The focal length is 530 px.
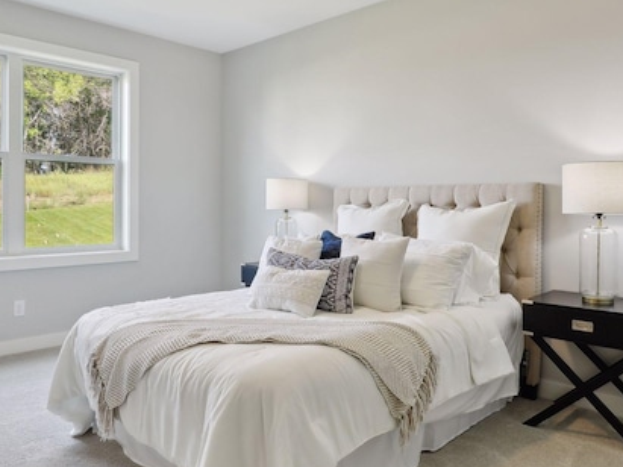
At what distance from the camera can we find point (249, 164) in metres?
5.12

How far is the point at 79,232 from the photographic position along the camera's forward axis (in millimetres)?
4597

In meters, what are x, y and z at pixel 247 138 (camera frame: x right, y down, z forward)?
(-0.62, -0.92, 5.12)

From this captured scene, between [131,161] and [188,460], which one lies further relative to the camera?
[131,161]

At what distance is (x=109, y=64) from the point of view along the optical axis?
14.9 feet

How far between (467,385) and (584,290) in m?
1.02

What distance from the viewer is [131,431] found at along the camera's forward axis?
2.14 meters

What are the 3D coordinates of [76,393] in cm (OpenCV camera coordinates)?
(-116, 79, 264)

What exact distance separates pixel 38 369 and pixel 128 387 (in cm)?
201

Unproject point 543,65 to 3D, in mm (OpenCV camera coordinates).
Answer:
(1390, -1005, 3140)

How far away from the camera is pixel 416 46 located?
148 inches

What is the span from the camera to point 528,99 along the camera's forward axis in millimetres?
3210

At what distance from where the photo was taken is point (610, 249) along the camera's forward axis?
291cm

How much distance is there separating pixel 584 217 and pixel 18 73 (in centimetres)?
417

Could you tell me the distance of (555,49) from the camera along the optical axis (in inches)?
121

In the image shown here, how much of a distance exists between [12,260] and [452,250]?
130 inches

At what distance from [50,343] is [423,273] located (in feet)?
10.4

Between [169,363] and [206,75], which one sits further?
[206,75]

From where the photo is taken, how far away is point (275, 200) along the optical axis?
4358 mm

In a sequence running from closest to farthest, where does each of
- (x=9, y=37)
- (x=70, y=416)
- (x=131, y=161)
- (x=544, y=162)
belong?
(x=70, y=416), (x=544, y=162), (x=9, y=37), (x=131, y=161)

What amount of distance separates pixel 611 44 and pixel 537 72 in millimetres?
412

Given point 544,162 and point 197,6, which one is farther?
point 197,6

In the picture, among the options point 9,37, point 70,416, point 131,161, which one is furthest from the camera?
point 131,161
